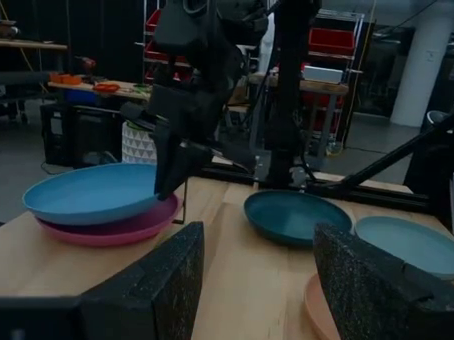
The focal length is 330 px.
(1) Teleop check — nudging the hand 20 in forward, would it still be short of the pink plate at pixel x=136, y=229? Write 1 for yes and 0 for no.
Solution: 0
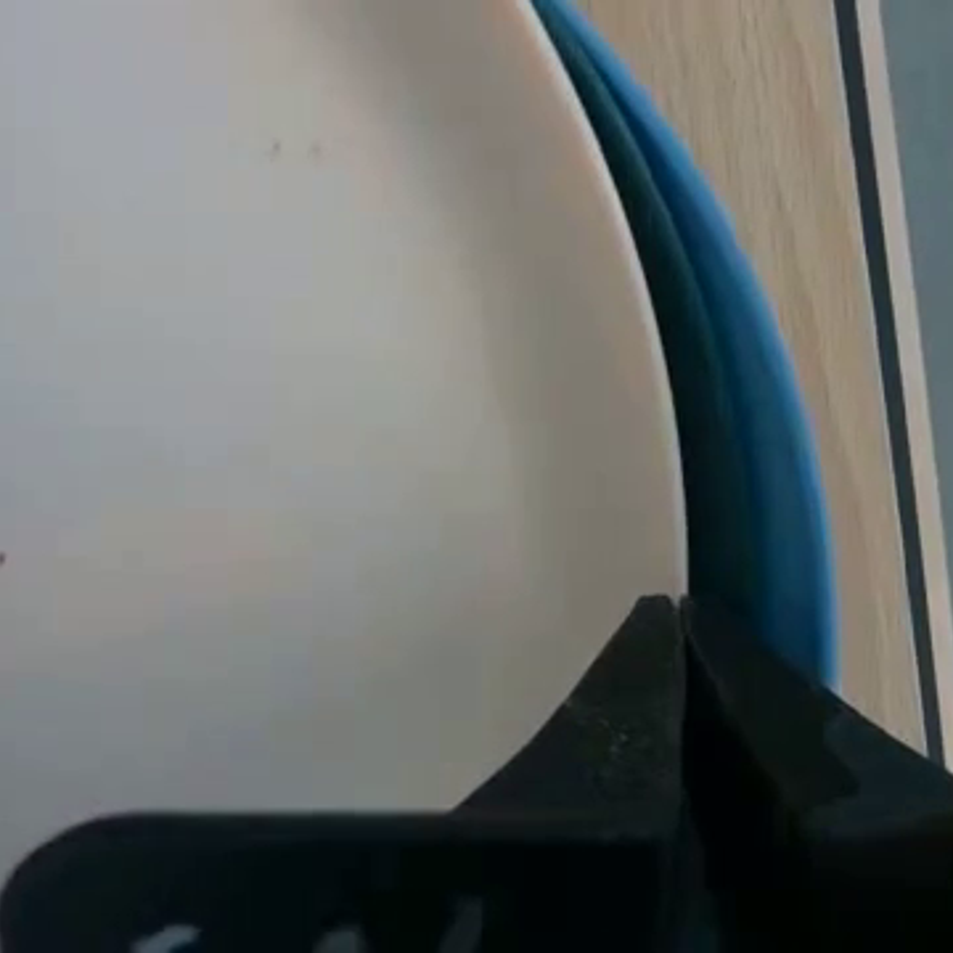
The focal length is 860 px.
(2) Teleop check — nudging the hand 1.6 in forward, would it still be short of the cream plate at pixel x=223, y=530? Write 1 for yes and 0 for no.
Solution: 0
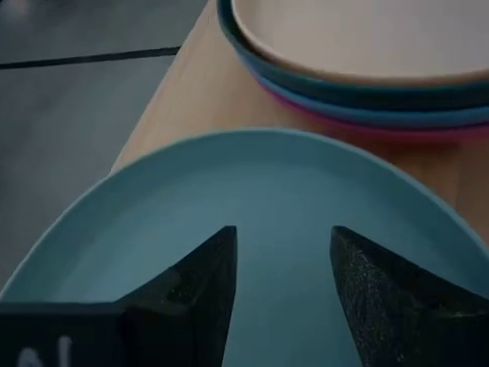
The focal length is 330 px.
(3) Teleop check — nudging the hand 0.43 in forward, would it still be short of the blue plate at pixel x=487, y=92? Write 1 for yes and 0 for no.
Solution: 1
